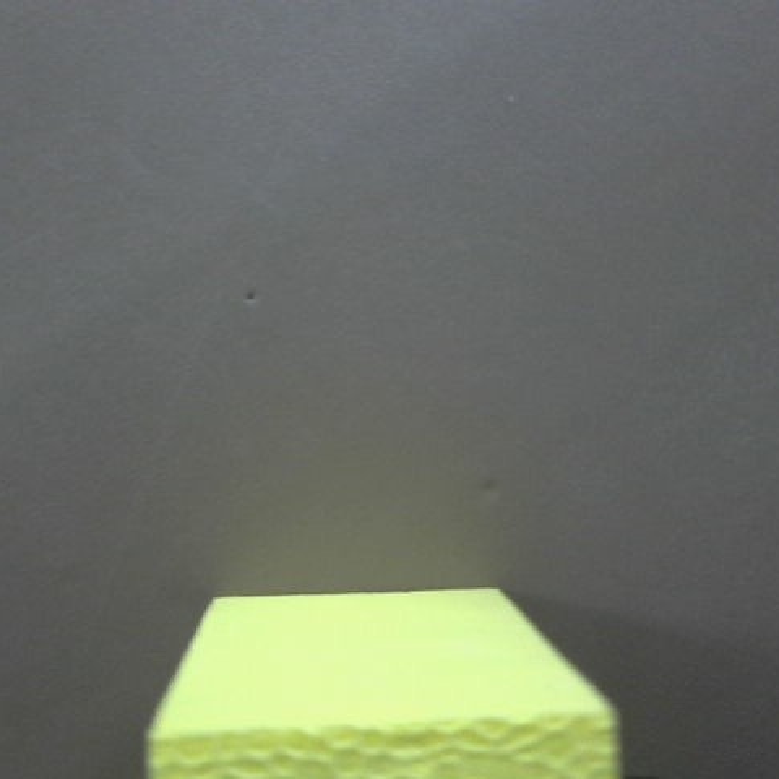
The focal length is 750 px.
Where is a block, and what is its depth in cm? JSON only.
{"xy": [377, 684], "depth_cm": 10.8}
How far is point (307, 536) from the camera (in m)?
0.15
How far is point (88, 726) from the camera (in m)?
0.15
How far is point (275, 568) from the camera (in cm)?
15.5
